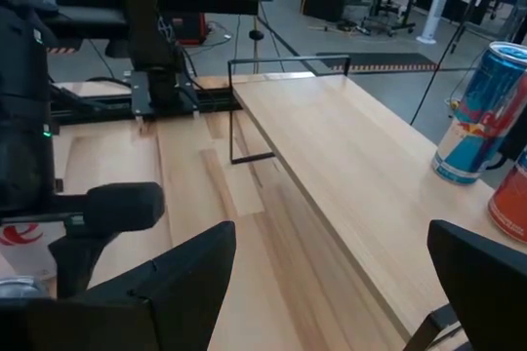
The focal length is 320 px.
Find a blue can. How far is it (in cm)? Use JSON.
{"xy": [513, 67], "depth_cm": 26.2}
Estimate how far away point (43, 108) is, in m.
0.205
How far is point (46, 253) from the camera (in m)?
0.331
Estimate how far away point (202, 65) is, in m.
2.768
